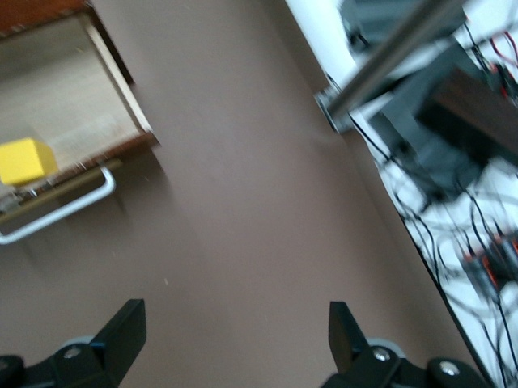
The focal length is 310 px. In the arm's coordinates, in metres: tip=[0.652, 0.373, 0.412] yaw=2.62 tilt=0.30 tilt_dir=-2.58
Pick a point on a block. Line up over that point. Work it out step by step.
Block: at (25, 159)
Going straight down, the gripper lands at: (221, 261)
Gap right in the image ≈ -0.235 m
Gap up in the image ≈ 0.135 m
Image right, in the arm's axes = (cos(yaw), sin(yaw)) = (cos(2.62), sin(2.62)) = (-0.867, 0.498)
Image up, in the arm's axes = (-sin(yaw), cos(yaw)) = (-0.498, -0.867)
Move = gap right · image right + gap up · image up = -0.235 · (-0.867, 0.498) + 0.135 · (-0.498, -0.867) = (0.137, -0.234) m
Goal = tip + move = (0.652, 0.373) + (0.137, -0.234) = (0.789, 0.139) m
Distance to move = √(0.137² + (-0.234)²) = 0.271 m
Already lined up (within 0.02 m)? 0.271 ≥ 0.02, so no
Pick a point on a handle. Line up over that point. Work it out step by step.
Handle: at (65, 210)
Going straight down, the gripper lands at: (221, 261)
Gap right in the image ≈ -0.215 m
Gap up in the image ≈ 0.081 m
Image right, in the arm's axes = (cos(yaw), sin(yaw)) = (cos(2.62), sin(2.62)) = (-0.867, 0.498)
Image up, in the arm's axes = (-sin(yaw), cos(yaw)) = (-0.498, -0.867)
Move = gap right · image right + gap up · image up = -0.215 · (-0.867, 0.498) + 0.081 · (-0.498, -0.867) = (0.146, -0.177) m
Goal = tip + move = (0.652, 0.373) + (0.146, -0.177) = (0.798, 0.196) m
Distance to move = √(0.146² + (-0.177)²) = 0.229 m
Already lined up (within 0.02 m)? 0.229 ≥ 0.02, so no
